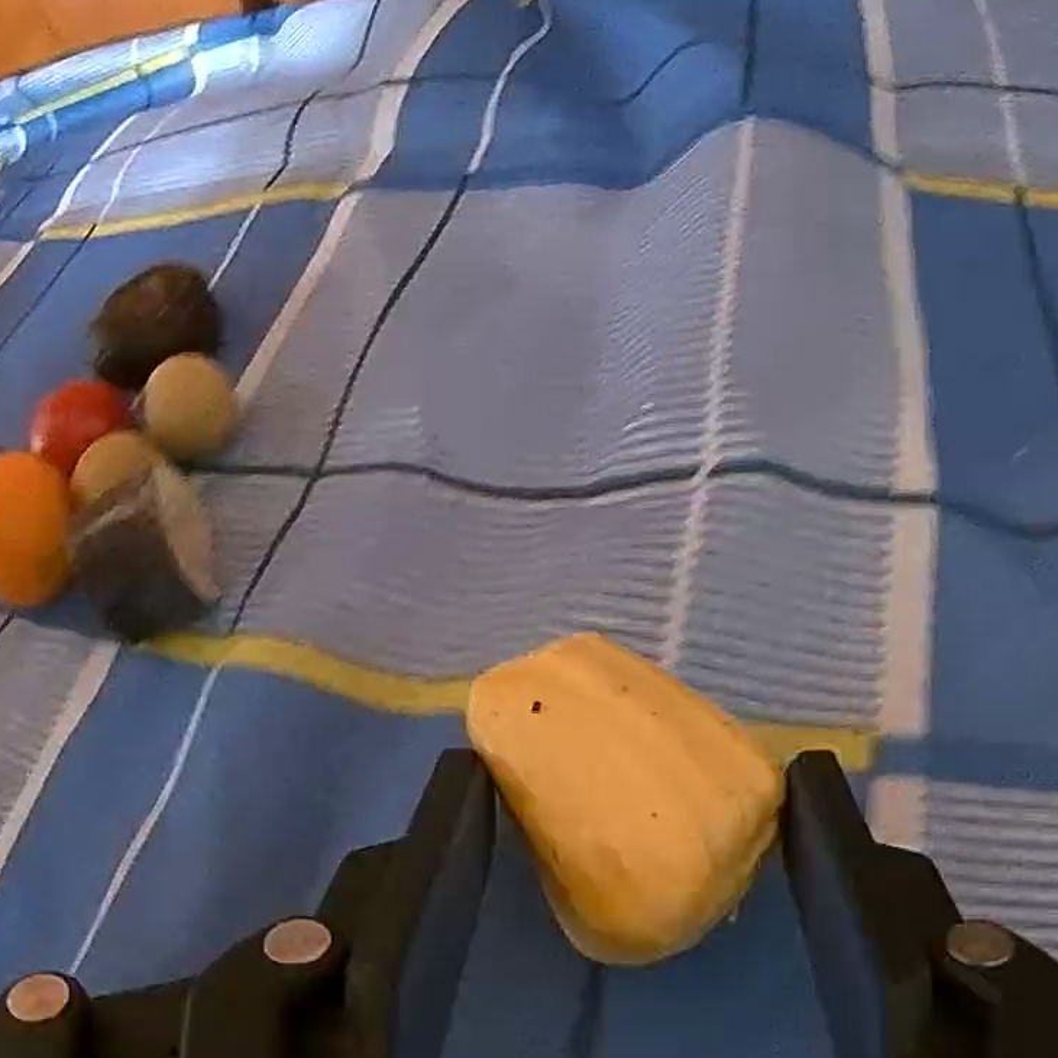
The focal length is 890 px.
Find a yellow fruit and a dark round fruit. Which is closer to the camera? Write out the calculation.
Yellow fruit: pixel (641, 802), depth ≈ 10.6 cm
Dark round fruit: pixel (151, 319), depth ≈ 21.6 cm
Compare the depths: 10.6 < 21.6
Answer: yellow fruit
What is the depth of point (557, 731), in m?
0.11
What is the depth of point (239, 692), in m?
0.16
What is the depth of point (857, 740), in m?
0.14
